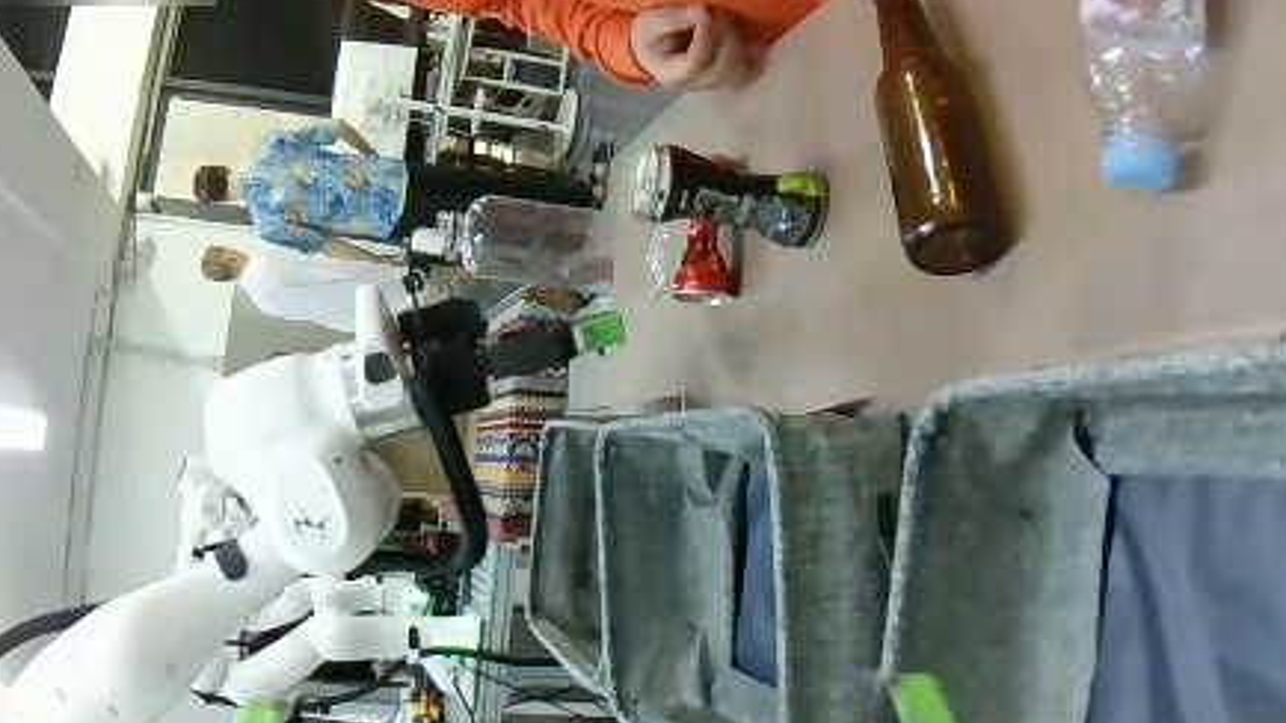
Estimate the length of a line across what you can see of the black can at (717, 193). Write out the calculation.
Physical span ≈ 13.3 cm
Edge pixels: (634, 178), (824, 213)
Apparent span = √((824 − 634)² + (213 − 178)²) = 193 px
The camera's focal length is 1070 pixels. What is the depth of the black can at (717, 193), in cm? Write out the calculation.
Distance = focal length × physical span / apparent span = 1070 × 13.3 / 193 = 73.7 cm
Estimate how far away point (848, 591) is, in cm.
51.7
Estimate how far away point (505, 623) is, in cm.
246.5
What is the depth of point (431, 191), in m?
4.317
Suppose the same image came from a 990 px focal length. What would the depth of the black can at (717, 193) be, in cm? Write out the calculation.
Distance = focal length × physical span / apparent span = 990 × 13.3 / 193 = 68.2 cm
